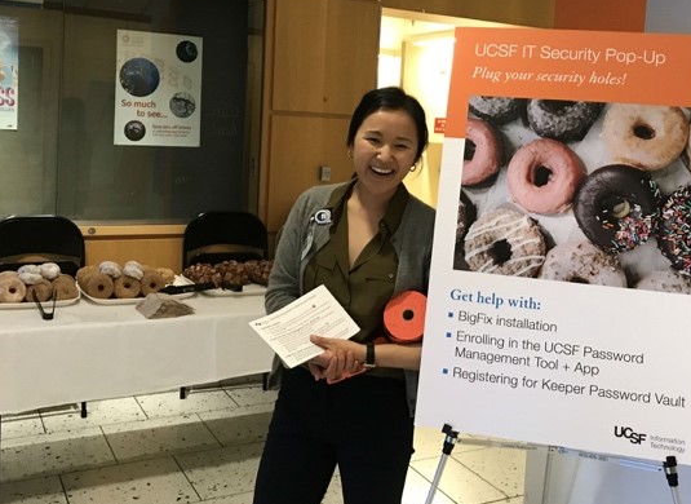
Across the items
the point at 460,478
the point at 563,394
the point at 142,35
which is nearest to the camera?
the point at 563,394

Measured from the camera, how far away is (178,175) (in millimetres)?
4248

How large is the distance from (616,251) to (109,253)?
9.68 ft

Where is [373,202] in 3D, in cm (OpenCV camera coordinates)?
(7, -12, 177)

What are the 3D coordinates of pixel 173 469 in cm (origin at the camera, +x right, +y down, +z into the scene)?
(-76, 96, 326)

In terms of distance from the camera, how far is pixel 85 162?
3976mm

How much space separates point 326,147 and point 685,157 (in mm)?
2946

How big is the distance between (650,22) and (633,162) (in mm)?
621

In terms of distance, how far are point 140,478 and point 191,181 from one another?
1782 mm

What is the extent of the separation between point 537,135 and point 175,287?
74.6 inches

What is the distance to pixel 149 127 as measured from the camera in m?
4.11

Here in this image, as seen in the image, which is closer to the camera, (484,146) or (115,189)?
(484,146)

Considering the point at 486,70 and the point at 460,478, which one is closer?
the point at 486,70

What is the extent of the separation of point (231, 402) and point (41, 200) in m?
1.50

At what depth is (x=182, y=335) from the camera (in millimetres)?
2884

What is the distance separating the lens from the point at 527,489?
2437mm

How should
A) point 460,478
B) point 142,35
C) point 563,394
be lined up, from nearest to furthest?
point 563,394 → point 460,478 → point 142,35

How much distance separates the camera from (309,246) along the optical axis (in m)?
1.77

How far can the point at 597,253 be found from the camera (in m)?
1.67

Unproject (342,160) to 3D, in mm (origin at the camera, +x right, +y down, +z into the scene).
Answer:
(-16, -556, 4511)

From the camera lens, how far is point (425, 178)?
679 centimetres

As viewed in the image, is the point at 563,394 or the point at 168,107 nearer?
the point at 563,394

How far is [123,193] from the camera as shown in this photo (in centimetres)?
410
